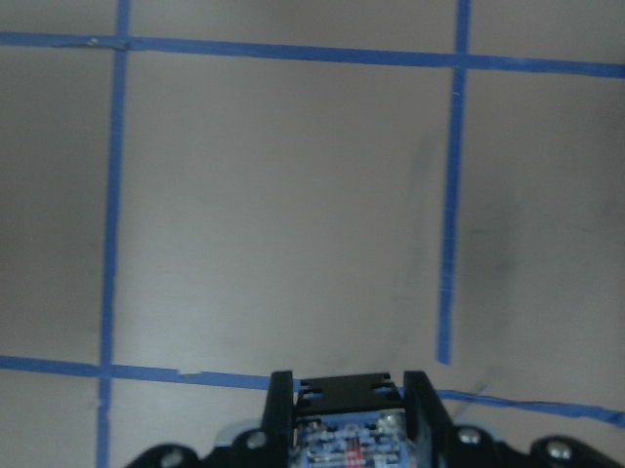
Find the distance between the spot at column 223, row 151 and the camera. approx. 32.3 cm
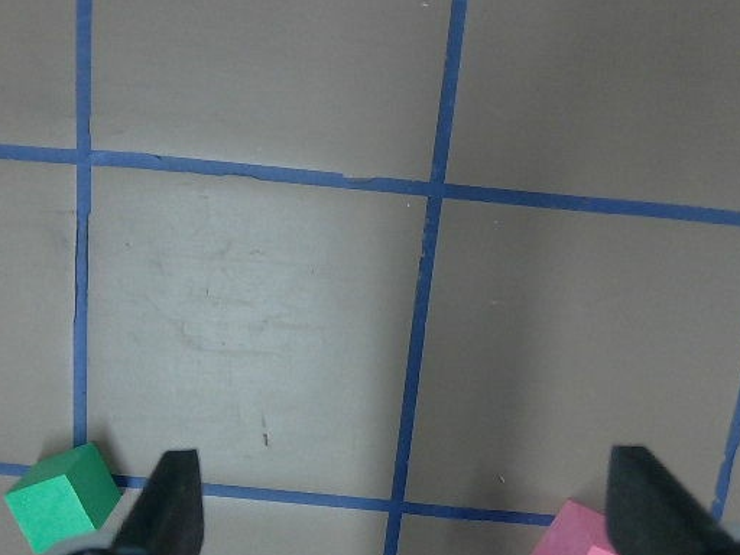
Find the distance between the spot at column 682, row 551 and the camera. approx. 11.1 cm
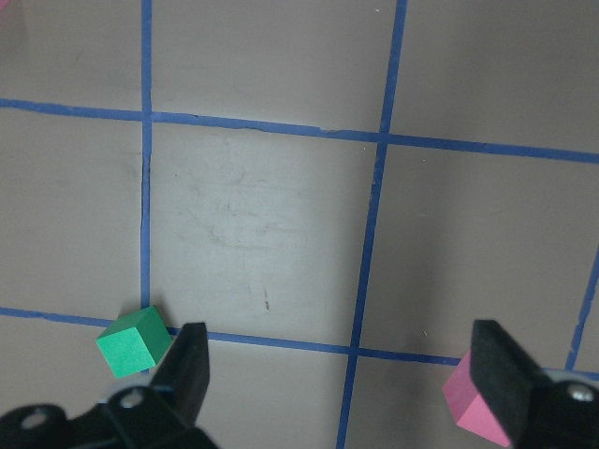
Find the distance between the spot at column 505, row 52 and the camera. approx. 41.0 cm
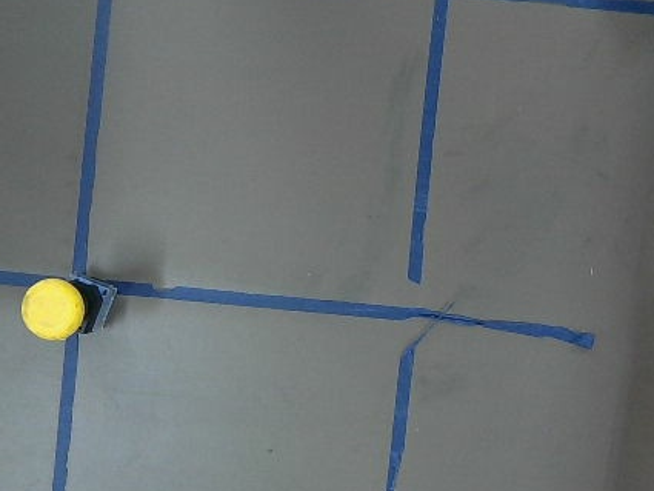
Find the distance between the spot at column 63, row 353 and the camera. approx. 52.0 cm
